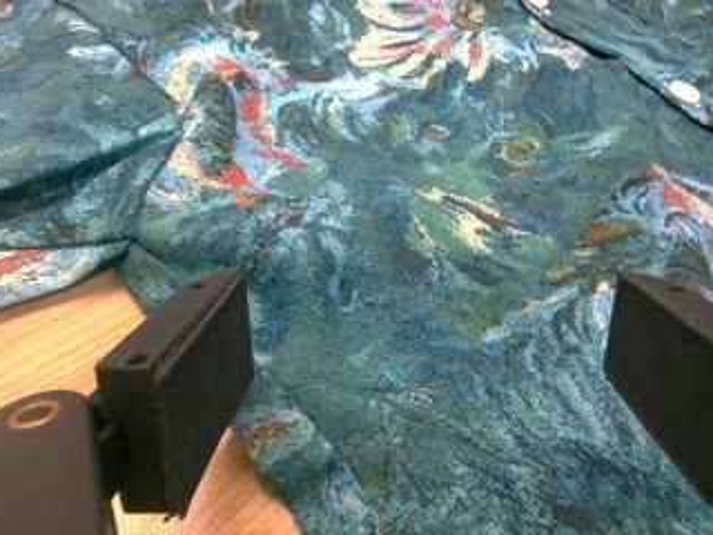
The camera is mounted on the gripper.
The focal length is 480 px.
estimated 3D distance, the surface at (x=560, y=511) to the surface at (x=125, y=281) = 11.0 cm
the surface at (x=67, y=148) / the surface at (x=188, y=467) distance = 10.8 cm
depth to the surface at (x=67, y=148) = 13.8 cm
